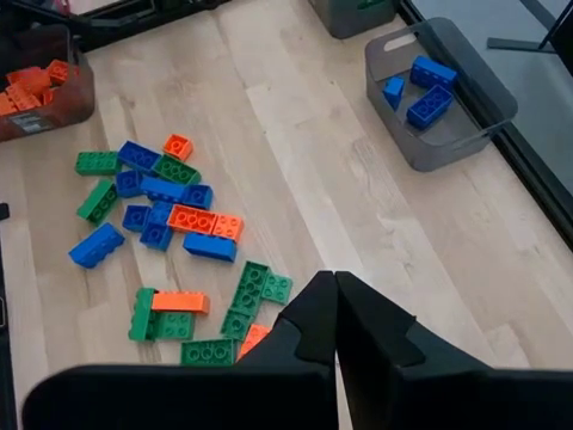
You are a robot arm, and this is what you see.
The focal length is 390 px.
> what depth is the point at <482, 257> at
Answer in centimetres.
around 49.0 cm
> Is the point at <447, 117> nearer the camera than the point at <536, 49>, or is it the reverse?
the point at <447, 117>
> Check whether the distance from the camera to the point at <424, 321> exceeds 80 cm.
nope
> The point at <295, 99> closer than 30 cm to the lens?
nope
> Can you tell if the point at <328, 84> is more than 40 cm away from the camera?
yep
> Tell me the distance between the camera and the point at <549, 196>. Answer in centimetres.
around 49.9 cm
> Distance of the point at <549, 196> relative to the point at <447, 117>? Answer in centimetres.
around 17.8 cm
